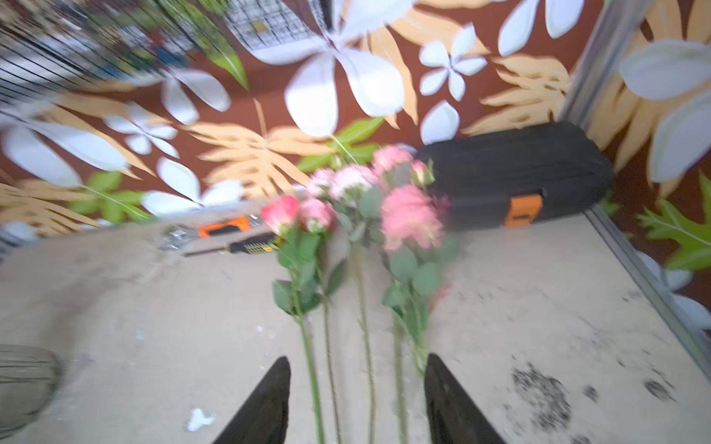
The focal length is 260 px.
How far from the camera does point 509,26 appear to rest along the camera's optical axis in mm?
351

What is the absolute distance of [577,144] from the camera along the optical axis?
361 mm

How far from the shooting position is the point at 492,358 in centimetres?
29.3

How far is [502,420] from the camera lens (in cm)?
26.2

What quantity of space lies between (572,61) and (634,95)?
0.091 m

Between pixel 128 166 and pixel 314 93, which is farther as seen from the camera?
pixel 128 166

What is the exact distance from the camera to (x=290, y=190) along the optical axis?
0.547m

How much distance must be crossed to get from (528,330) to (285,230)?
34.4cm

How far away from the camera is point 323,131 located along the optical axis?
1.481ft

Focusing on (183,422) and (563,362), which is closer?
(563,362)

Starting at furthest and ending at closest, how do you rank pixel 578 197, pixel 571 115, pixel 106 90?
pixel 571 115 > pixel 106 90 > pixel 578 197

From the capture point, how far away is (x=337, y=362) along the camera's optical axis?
1.050 ft

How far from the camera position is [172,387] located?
0.338 m

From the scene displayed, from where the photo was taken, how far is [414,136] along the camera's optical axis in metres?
0.468

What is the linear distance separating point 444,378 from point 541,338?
0.296m

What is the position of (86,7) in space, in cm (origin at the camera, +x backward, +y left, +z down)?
(-30.6, 31.9, -23.7)

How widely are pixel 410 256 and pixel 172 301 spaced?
15.03 inches

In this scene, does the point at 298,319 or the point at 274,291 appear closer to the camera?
the point at 298,319

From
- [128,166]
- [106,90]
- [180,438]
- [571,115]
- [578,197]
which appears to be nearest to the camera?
[180,438]

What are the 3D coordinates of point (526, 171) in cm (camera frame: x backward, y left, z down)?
(-35.1, -23.4, -6.4)

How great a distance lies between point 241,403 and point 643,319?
47.2cm

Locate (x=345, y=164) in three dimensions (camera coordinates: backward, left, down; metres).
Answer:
(-0.505, 0.020, -0.105)

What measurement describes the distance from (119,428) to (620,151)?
767 mm
